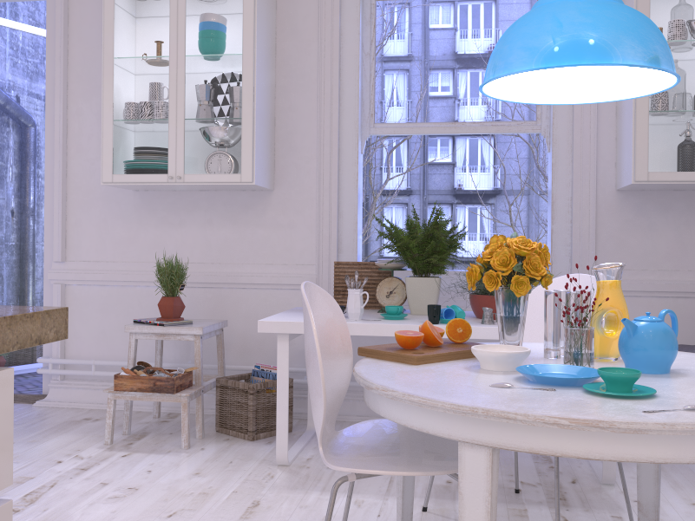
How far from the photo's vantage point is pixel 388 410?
5.56 ft

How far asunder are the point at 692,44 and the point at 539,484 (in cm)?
208

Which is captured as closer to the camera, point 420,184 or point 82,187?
point 82,187

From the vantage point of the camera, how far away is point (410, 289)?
352 centimetres

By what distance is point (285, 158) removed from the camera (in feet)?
13.8

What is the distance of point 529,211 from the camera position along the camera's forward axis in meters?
7.27

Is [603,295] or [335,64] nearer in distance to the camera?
[603,295]

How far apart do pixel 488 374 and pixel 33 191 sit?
14.4 ft

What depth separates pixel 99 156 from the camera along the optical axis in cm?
437

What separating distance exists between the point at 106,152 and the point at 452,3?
6.64ft

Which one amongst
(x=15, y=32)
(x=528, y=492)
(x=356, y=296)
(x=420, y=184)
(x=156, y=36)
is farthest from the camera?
(x=420, y=184)

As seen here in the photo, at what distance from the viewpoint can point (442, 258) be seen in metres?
3.53

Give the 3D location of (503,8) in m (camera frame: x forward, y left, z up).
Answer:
(4.16, -0.85, 1.37)

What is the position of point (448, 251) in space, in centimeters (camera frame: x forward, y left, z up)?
(346, -45, 4)

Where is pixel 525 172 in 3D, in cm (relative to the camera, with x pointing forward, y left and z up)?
(727, -168, 83)

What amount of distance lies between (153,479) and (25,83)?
3.40 metres

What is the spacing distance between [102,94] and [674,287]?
3074 millimetres

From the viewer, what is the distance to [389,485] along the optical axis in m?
3.02

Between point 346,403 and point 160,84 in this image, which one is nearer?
point 160,84

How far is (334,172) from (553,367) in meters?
2.49

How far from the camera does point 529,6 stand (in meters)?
4.14

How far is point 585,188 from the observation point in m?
3.96

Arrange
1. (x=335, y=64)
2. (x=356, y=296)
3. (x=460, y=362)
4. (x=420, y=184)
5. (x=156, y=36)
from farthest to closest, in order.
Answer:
(x=420, y=184), (x=335, y=64), (x=156, y=36), (x=356, y=296), (x=460, y=362)
